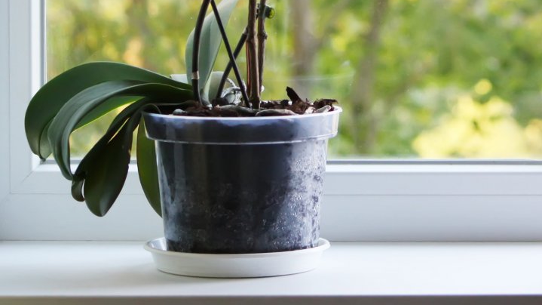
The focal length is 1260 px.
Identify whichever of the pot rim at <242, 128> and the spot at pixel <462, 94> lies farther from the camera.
The spot at pixel <462, 94> sits farther back.

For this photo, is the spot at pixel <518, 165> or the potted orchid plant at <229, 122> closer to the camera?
The potted orchid plant at <229, 122> is the nearer one.

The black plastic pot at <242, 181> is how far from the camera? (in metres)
Roughly 0.958 m from the viewpoint.

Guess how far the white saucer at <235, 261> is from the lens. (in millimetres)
Roughly 962 mm.

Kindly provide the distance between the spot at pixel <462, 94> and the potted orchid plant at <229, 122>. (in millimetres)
I get 289 mm.

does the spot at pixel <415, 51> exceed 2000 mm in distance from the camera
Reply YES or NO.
NO.

